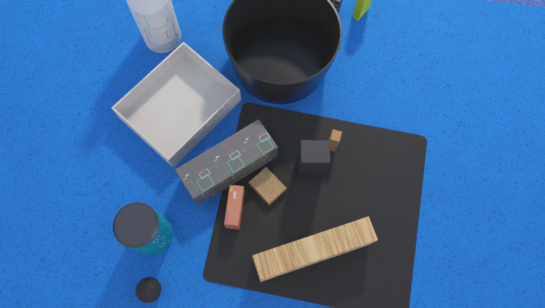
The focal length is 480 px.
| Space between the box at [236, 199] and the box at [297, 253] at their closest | 5 centimeters |
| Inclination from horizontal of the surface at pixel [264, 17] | 82 degrees |
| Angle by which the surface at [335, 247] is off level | 0 degrees |
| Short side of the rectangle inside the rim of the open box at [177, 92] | 13 centimeters |
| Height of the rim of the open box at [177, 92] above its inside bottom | 4 centimeters |
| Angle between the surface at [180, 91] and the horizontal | 0 degrees |
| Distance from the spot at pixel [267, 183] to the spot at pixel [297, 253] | 14 centimeters |
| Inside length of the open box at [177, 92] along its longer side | 17 centimeters |
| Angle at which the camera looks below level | 73 degrees |
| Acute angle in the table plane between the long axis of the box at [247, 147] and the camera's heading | 53 degrees |
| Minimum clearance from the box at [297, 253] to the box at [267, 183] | 8 centimeters |
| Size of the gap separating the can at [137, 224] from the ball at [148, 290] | 4 centimeters |
